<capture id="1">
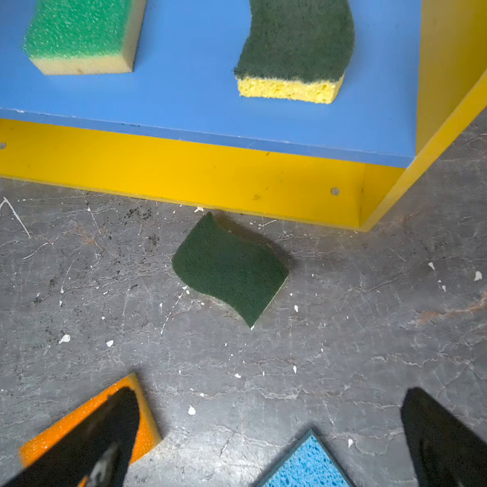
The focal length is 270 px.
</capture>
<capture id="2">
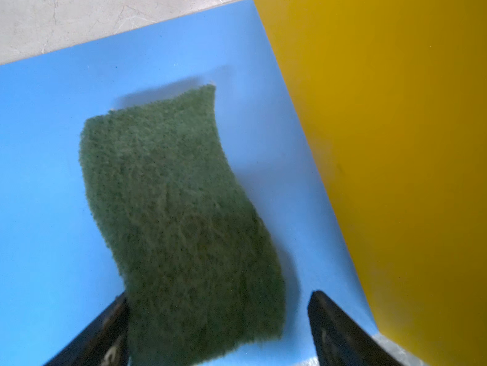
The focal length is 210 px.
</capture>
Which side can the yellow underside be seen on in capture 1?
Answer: right
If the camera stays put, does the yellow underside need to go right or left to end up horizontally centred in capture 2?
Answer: left
